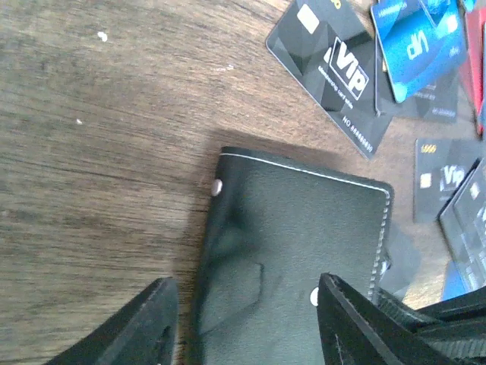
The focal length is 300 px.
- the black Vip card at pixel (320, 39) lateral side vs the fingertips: right
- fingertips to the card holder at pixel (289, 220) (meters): 0.03
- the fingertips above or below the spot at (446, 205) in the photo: below
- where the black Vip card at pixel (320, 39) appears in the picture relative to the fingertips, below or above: above
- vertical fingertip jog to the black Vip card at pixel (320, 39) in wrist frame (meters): up by 0.07
